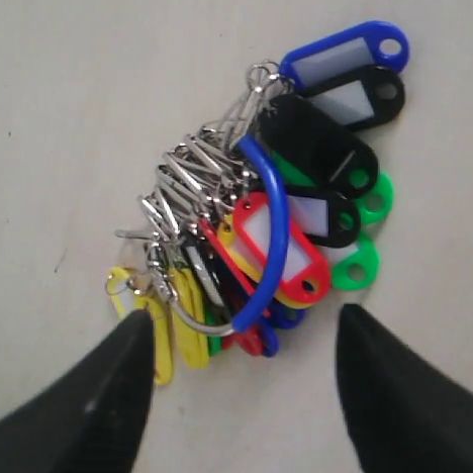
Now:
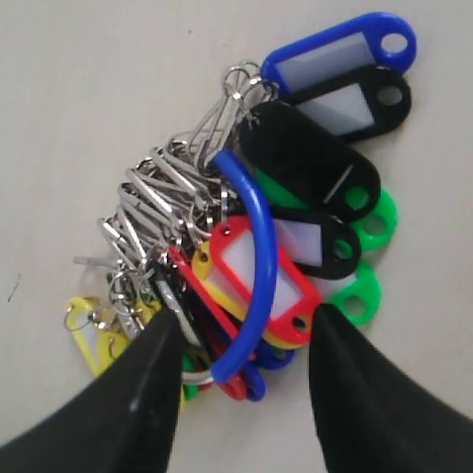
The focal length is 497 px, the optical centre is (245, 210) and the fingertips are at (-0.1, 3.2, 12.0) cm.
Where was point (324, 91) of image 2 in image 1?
[332, 86]
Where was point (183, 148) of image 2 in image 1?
[212, 134]
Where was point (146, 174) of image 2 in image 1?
[180, 157]
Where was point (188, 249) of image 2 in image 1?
[214, 223]
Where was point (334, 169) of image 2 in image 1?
[339, 153]
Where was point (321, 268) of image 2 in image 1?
[327, 238]
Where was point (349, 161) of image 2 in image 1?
[352, 147]
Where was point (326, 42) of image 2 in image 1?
[334, 45]
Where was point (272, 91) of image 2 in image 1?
[288, 86]
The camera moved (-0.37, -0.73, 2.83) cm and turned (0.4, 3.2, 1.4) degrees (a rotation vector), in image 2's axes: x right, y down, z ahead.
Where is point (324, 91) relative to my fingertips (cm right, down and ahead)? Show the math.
In image 1: (332, 86)
Lens distortion: small
With the camera's turn undone = (332, 86) rotated by (-0.4, -3.2, -1.4) degrees = (301, 89)
Disparity in x = 301 - 324 = -23 px
Pixels from centre = 301 - 245 = 56 px
Depth = (focal length * move right - pixels from centre * move ahead) / disparity = (497 * (-0.37) - 56 * 2.83) / (-23) = (-183.89 - 158.48) / (-23) = -342.37 / (-23) = 14.9 cm
Right of the camera = (x - centre x) * depth / focal length = (324 - 245) * 14.9 / 497 = 2.4 cm
Down from the camera = (y - centre y) * depth / focal length = (91 - 210) * 14.9 / 497 = -3.6 cm
From the fingertips = (right, down, depth) - fingertips = (2.4, -3.6, 14.9) - (-0.1, 3.2, 12.0) = (2.5, -6.8, 2.9) cm
Is that point where the fingertips would close? no
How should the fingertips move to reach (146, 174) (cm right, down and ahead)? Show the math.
In image 1: (180, 157)
Lens distortion: small
With the camera's turn undone = (180, 157) rotated by (-0.4, -3.2, -1.4) degrees = (150, 162)
Disparity in y = 162 - 174 = -12 px
Pixels from centre = 162 - 210 = -48 px
Depth = (focal length * move down - pixels from centre * move ahead) / disparity = (497 * (-0.73) - (-48) * 2.83) / (-12) = (-362.81 - (-135.84)) / (-12) = -226.97 / (-12) = 18.9 cm
Right of the camera = (x - centre x) * depth / focal length = (146 - 245) * 18.9 / 497 = -3.8 cm
Down from the camera = (y - centre y) * depth / focal length = (174 - 210) * 18.9 / 497 = -1.4 cm
From the fingertips = (right, down, depth) - fingertips = (-3.8, -1.4, 18.9) - (-0.1, 3.2, 12.0) = (-3.7, -4.6, 6.9) cm
Is that point where the fingertips would close? no
